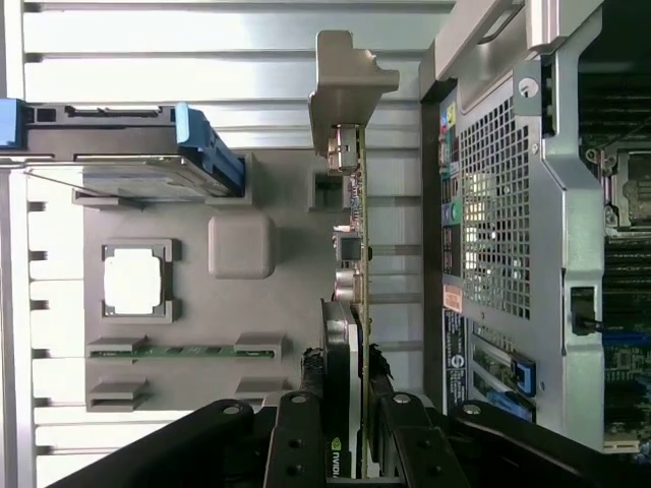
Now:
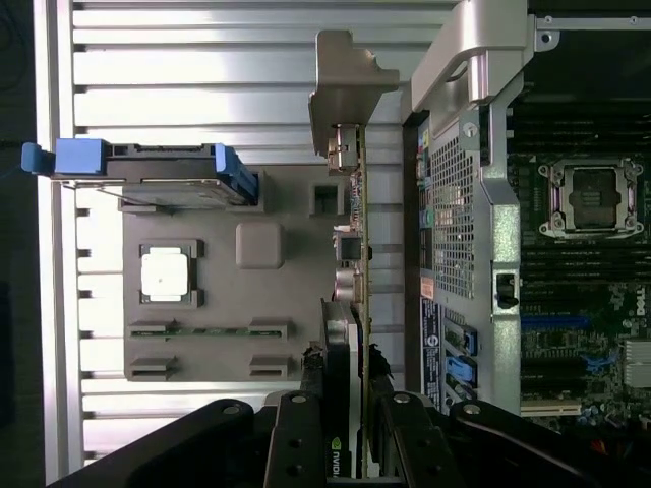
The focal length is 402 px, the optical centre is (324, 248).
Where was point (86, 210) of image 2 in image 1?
[42, 204]
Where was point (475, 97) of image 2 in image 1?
[537, 42]
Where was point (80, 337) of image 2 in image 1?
[33, 356]
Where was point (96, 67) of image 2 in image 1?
[52, 31]
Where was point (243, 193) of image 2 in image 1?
[223, 180]
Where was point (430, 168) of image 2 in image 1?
[458, 150]
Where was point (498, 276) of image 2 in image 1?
[573, 289]
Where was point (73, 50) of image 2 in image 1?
[24, 10]
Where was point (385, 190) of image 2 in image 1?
[398, 180]
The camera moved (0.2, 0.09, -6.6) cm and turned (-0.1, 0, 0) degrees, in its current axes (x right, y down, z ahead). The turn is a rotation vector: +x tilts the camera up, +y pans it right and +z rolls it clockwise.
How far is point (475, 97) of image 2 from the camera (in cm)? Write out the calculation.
Match in image 1: (537, 42)
Lens distortion: small
With the camera's turn undone = (537, 42) rotated by (0.1, 0, 0) degrees = (537, 41)
Disparity in x = 537 − 475 = 62 px
Pixels from centre = 537 − 324 = 213 px
Depth = (focal length × move right − pixels from centre × move ahead) ÷ disparity = (402 × 0.2 − 213 × (-6.6)) ÷ 62 = (80.4 − (-1405.8)) ÷ 62 = 1486.2 ÷ 62 = 24.0 cm
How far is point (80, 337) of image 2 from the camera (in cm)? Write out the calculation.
Match in image 1: (33, 356)
Lens distortion: small
With the camera's turn undone = (33, 356) rotated by (0.1, 0, 0) degrees = (33, 355)
Disparity in x = 33 − 80 = -47 px
Pixels from centre = 33 − 324 = -291 px
Depth = (focal length × move right − pixels from centre × move ahead) ÷ disparity = (402 × 0.2 − (-291) × (-6.6)) ÷ (-47) = (80.4 − 1920.6) ÷ (-47) = -1840.2 ÷ (-47) = 39.2 cm
